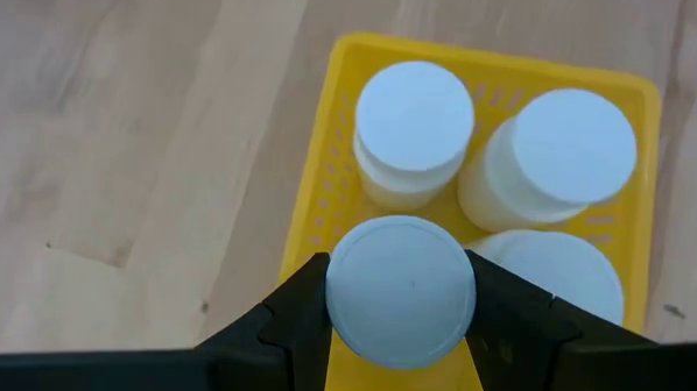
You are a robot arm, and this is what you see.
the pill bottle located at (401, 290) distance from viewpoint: 87 mm
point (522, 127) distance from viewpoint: 109 mm
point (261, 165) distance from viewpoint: 190 mm
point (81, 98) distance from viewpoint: 204 mm
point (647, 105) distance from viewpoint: 122 mm
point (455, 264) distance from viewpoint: 88 mm
